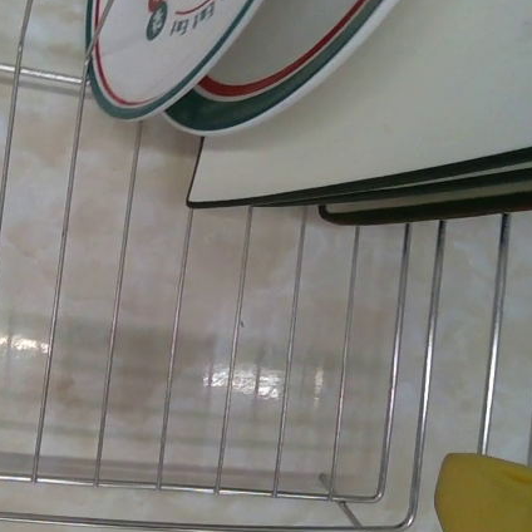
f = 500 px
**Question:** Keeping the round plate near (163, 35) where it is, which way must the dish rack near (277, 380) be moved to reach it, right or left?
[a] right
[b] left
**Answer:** b

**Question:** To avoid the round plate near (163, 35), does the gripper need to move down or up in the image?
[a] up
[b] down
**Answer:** b

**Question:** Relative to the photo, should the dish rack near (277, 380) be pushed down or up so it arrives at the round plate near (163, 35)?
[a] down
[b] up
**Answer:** b

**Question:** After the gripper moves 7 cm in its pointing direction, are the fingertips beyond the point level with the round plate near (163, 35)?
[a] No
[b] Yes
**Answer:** a

